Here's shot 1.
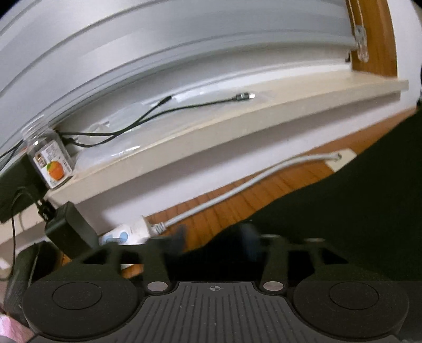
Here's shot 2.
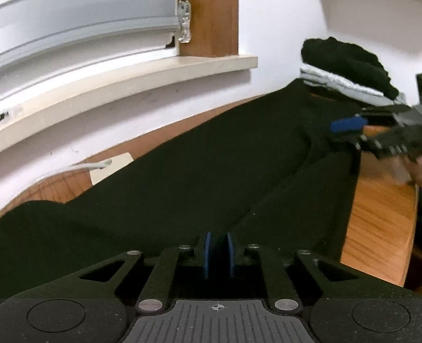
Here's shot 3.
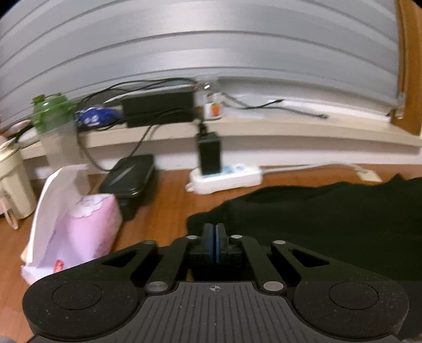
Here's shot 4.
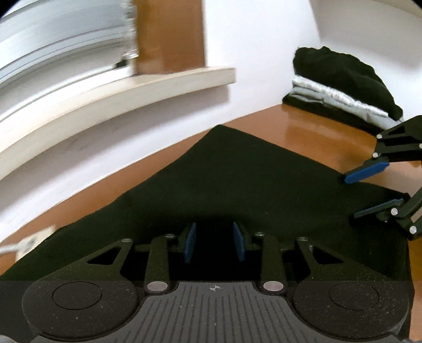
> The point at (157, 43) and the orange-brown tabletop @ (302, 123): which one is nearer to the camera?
point at (157, 43)
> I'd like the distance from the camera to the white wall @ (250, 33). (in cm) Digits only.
32.1
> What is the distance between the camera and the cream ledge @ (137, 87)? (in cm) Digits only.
19.4
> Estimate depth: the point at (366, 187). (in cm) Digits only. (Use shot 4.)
20.1
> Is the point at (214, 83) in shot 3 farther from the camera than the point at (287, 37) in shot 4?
no
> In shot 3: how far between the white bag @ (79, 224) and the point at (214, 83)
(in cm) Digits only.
30.0
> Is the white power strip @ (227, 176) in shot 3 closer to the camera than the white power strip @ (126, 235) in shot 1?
no
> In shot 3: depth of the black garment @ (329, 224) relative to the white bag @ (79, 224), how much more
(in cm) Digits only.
5.0
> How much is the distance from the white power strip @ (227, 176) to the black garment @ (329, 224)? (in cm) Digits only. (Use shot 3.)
18.8
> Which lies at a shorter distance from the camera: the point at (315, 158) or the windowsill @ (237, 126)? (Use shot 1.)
windowsill @ (237, 126)
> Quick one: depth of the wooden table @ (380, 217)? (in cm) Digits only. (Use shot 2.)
21.9
